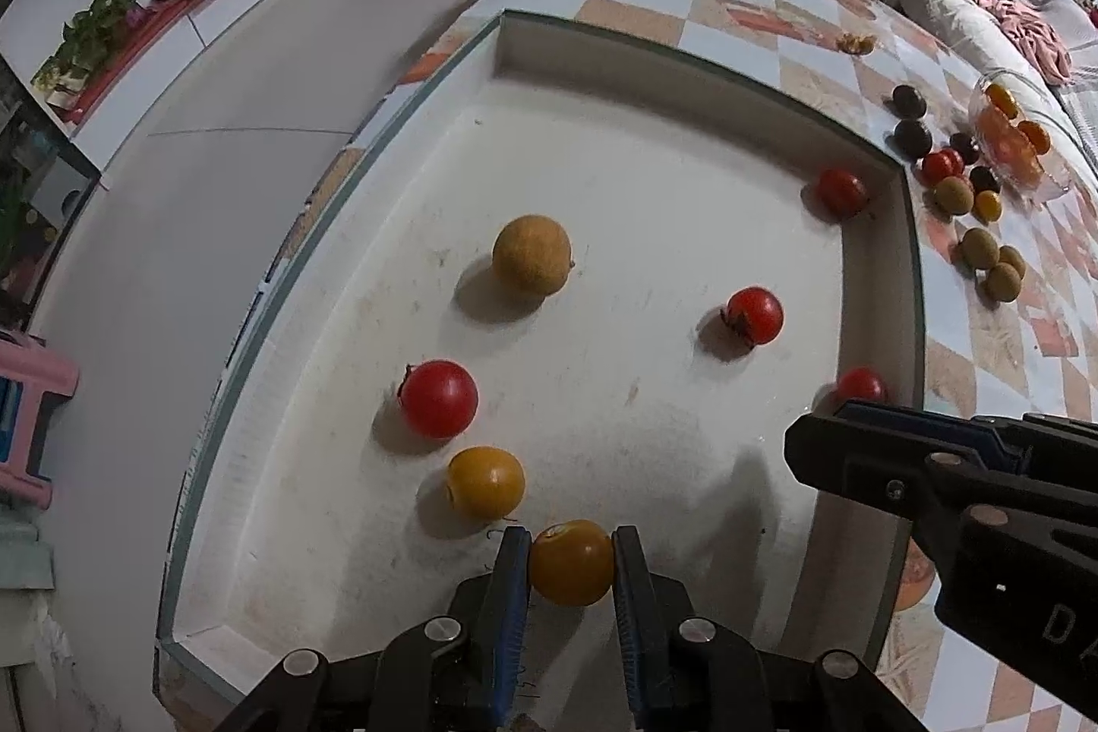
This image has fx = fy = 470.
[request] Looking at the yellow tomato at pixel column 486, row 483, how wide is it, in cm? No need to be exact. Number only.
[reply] 2
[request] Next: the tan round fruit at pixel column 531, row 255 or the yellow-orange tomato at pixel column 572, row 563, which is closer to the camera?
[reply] yellow-orange tomato
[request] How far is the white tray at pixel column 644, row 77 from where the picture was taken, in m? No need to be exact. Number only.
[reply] 0.18
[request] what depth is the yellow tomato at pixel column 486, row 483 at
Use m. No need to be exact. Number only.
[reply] 0.13
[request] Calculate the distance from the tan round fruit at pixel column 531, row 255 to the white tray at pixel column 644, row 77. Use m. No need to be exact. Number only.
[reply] 0.13
